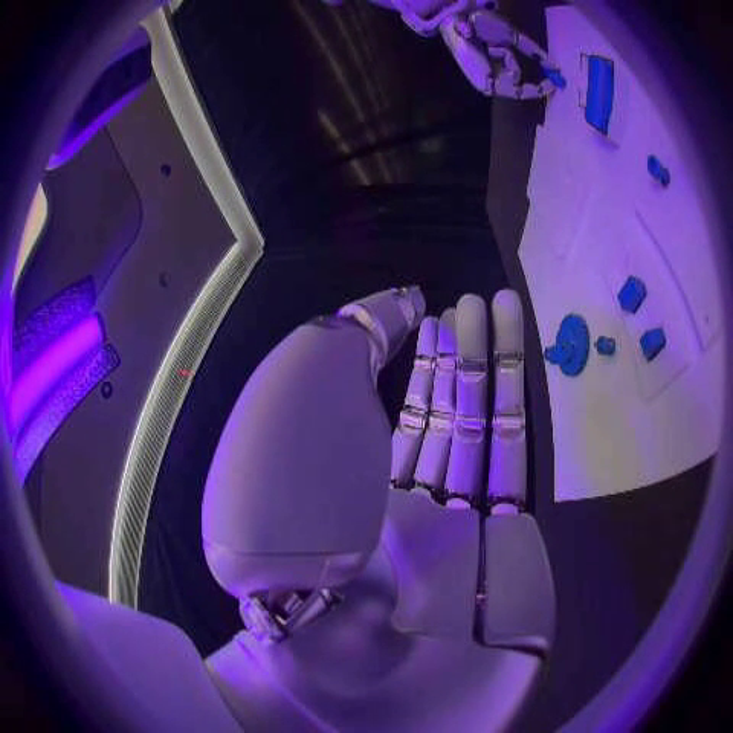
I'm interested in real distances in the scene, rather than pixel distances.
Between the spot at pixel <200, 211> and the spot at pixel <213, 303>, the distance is 0.563 metres.
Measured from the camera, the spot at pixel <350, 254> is 1.030 metres away.
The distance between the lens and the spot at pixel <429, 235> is 0.915 metres.
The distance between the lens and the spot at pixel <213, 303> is 1.156 metres.
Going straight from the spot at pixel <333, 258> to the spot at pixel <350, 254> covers 0.099 metres.
